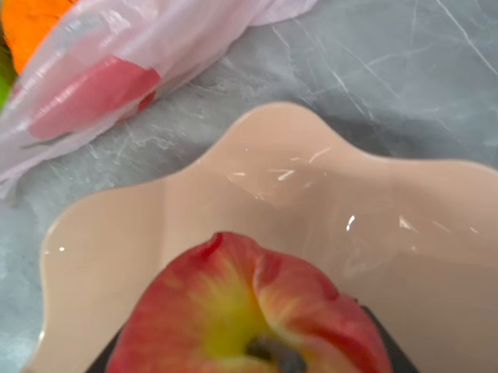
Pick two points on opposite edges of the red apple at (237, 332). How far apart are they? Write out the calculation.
Real span ≈ 5.4 cm
Opposite edges: (121, 332), (380, 332)
Apparent span = 380 - 121 = 259 px
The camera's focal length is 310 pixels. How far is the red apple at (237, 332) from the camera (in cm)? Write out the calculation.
Distance from the camera = focal length · real span / apparent span = 310 · 5.4 / 259 = 6.5 cm
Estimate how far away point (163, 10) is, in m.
0.125
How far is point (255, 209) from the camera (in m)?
0.159
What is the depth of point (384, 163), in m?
0.140
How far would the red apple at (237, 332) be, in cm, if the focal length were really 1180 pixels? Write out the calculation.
Distance from the camera = focal length · real span / apparent span = 1180 · 5.4 / 259 = 24.6 cm
